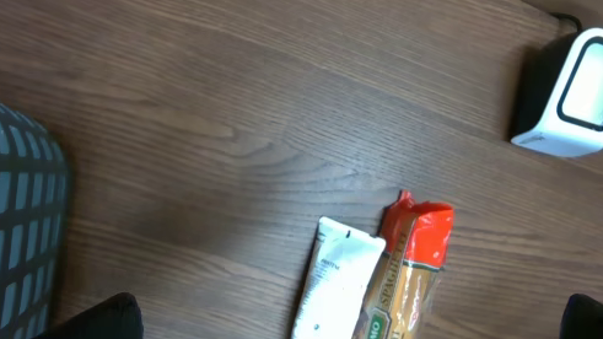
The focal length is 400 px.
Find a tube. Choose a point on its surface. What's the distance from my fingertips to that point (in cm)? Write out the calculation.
Where the fingertips would meet: pixel (340, 317), depth ≈ 9.5 cm
Tube: pixel (346, 249), depth ≈ 38.1 cm
Forward = object depth - fingertip depth = 38.1 - 9.5 = 28.6 cm
Right of the fingertips ≈ 0.3 cm
Down from the fingertips ≈ 3.7 cm
Distance = √(forward² + right² + down²) = √(28.6² + 0.3² + 3.7²) = 28.8 cm
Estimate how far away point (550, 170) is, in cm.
47.3
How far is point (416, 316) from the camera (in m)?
0.372
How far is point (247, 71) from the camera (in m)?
0.394
